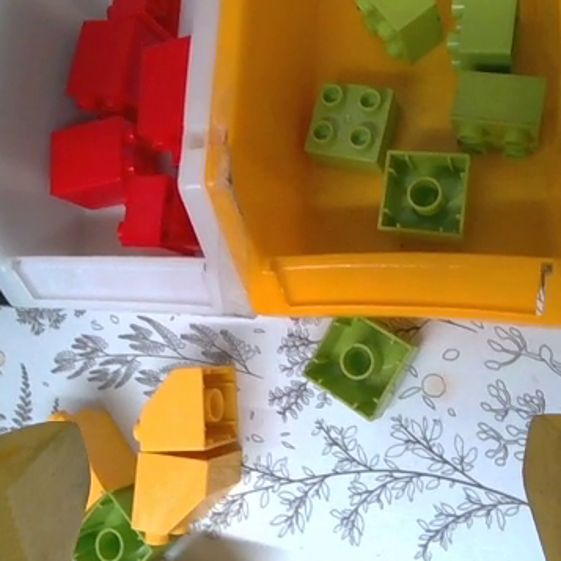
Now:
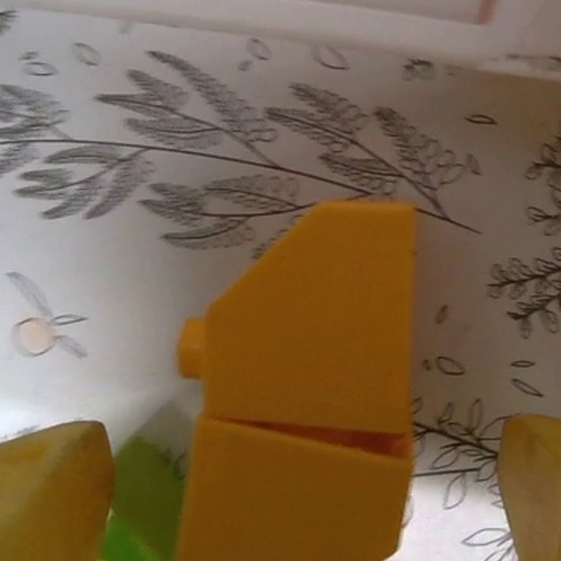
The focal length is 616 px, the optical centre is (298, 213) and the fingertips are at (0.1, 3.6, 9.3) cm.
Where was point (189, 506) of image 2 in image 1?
[137, 488]
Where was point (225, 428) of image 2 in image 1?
[148, 455]
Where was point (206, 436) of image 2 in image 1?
[142, 459]
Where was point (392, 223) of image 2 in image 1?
[195, 374]
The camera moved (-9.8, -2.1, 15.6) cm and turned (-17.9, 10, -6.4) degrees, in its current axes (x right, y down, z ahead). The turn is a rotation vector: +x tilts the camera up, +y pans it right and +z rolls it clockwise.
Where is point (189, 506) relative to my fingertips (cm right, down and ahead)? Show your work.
Match in image 1: (137, 488)
Lens distortion: small
With the camera's turn undone = (137, 488) rotated by (17.9, -10, 6.4) degrees = (14, 265)
Parallax in y = 265 - 506 = -241 px
Pixels from centre = 265 - 213 = 52 px
Depth = (focal length × move down - pixels from centre × move ahead) / parallax = (616 × (-2.1) - 52 × 15.6) / (-241) = (-1293.6 - 811.2) / (-241) = -2104.8 / (-241) = 8.7 cm
Right of the camera = (x - centre x) × depth / focal length = (189 - 298) × 8.7 / 616 = -1.5 cm
Down from the camera = (y - centre y) × depth / focal length = (506 - 213) × 8.7 / 616 = 4.1 cm
From the fingertips = (right, down, depth) - fingertips = (-1.5, 4.1, 8.7) - (0.1, 3.6, 9.3) = (-1.6, 0.5, -0.6) cm
Is that point where the fingertips would close? yes
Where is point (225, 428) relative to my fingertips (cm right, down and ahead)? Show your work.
Match in image 1: (148, 455)
Lens distortion: small
With the camera's turn undone = (148, 455) rotated by (17.9, -10, 6.4) degrees = (26, 235)
Parallax in x = 26 - 225 = -199 px
Pixels from centre = 26 - 298 = -272 px
Depth = (focal length × move right - pixels from centre × move ahead) / parallax = (616 × (-9.8) - (-272) × 15.6) / (-199) = (-6036.8 - (-4243.2)) / (-199) = -1793.6 / (-199) = 9.0 cm
Right of the camera = (x - centre x) × depth / focal length = (225 - 298) × 9.0 / 616 = -1.1 cm
Down from the camera = (y - centre y) × depth / focal length = (428 - 213) × 9.0 / 616 = 3.1 cm
From the fingertips = (right, down, depth) - fingertips = (-1.1, 3.1, 9.0) - (0.1, 3.6, 9.3) = (-1.2, -0.5, -0.3) cm
Is that point where the fingertips would close? yes
